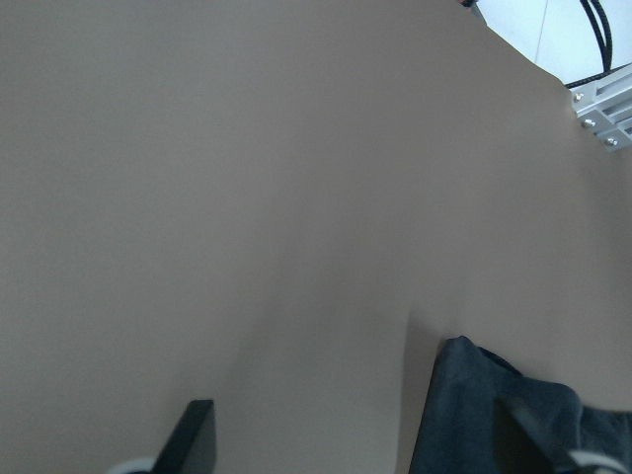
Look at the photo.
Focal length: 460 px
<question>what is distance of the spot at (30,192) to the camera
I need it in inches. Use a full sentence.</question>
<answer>Along the camera's viewing axis, the spot at (30,192) is 8.1 inches out.</answer>
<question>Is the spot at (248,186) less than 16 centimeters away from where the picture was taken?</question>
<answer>nope</answer>
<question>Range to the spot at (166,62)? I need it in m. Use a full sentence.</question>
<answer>The range from the camera to the spot at (166,62) is 0.251 meters.</answer>
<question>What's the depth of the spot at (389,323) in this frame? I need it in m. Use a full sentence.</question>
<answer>From the lens, the spot at (389,323) is about 0.276 meters away.</answer>
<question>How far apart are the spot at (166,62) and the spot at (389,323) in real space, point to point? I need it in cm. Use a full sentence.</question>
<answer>A straight line from the spot at (166,62) to the spot at (389,323) would be 19.5 centimeters long.</answer>
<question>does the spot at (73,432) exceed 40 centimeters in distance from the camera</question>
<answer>nope</answer>
